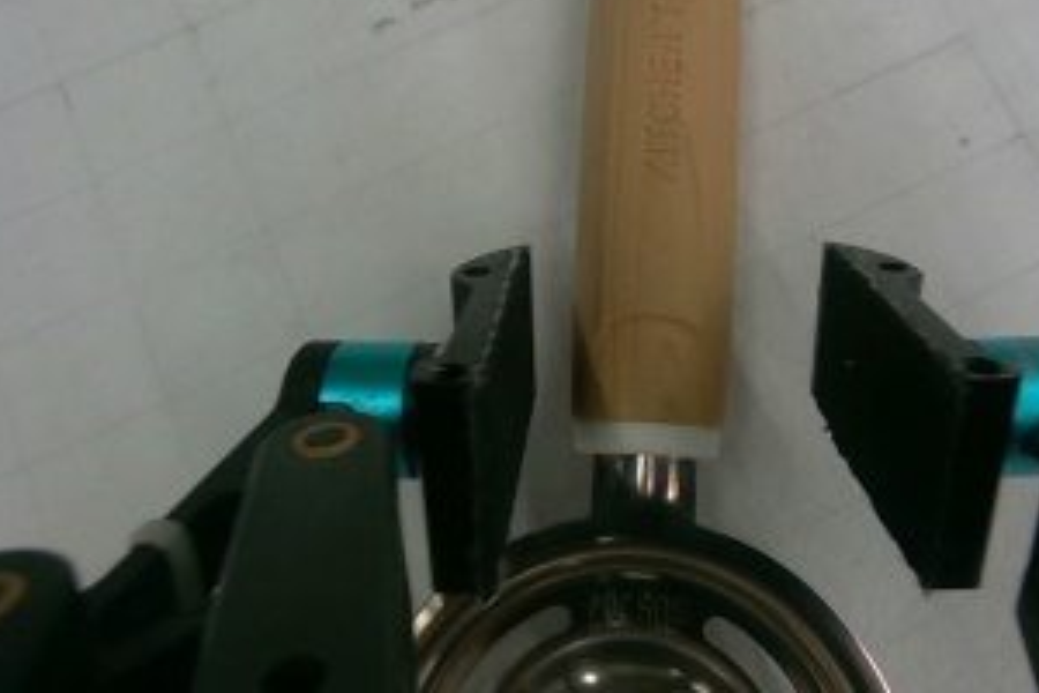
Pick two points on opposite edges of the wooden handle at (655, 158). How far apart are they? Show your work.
True size ≈ 2.2 cm
Endpoints: (582, 156), (735, 161)
Apparent size = sqrt((735 - 582)^2 + (161 - 156)^2) = 153 px
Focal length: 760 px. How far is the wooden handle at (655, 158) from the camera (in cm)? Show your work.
Depth = focal length * true size / apparent size = 760 * 2.2 / 153 = 10.9 cm
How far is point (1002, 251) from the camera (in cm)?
11.9
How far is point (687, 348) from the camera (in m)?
0.10
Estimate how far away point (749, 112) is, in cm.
12.4
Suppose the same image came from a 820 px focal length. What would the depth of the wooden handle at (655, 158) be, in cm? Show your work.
Depth = focal length * true size / apparent size = 820 * 2.2 / 153 = 11.8 cm
